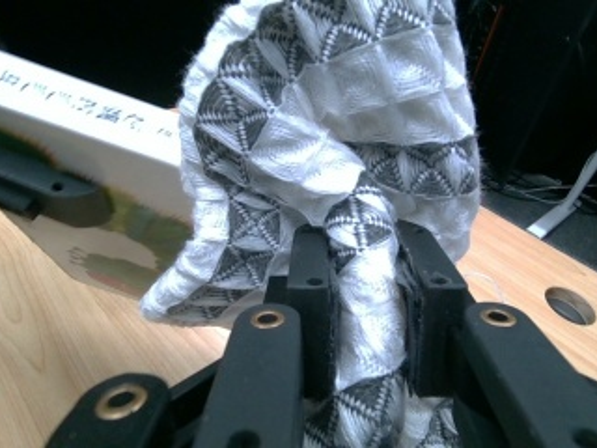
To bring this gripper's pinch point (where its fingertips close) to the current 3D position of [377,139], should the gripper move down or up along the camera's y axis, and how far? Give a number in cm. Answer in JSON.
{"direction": "up", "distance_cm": 2.5}

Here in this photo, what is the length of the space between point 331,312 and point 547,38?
1744 millimetres

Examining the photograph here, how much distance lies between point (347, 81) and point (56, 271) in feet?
1.098

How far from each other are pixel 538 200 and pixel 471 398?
2.003 metres

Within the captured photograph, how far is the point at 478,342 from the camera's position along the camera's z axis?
0.200 feet

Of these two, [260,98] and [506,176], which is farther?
[506,176]

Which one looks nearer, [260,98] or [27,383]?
[260,98]

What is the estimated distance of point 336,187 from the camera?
0.087m

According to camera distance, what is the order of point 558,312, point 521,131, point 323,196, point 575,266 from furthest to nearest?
1. point 521,131
2. point 575,266
3. point 558,312
4. point 323,196

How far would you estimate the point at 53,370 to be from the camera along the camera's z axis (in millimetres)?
275

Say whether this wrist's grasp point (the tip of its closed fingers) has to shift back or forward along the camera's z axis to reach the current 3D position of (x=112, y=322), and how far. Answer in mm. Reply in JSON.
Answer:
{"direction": "forward", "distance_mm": 197}

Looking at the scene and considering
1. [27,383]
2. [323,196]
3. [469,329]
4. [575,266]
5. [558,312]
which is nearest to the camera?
[469,329]

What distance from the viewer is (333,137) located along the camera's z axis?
8.8cm

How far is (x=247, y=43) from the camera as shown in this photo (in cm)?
8.1

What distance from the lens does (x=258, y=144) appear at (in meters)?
0.087

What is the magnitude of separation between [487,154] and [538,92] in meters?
0.348

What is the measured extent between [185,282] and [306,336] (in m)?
0.042

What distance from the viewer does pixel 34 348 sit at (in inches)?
11.24

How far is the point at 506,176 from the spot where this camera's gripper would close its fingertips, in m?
1.784

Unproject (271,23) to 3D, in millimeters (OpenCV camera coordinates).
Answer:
(-5, -39, 80)

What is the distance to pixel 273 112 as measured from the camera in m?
0.085

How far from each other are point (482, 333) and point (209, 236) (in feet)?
0.206

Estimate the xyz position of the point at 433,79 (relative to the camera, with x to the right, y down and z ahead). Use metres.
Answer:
(0.027, -0.029, 0.079)

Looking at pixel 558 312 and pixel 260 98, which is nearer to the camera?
pixel 260 98

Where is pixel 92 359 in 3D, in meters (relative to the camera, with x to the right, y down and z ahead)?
(-0.139, 0.092, 0.284)

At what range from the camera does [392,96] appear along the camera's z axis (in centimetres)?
8.0

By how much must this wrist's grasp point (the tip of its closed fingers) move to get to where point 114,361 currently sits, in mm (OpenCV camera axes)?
(-141, 87, 173)
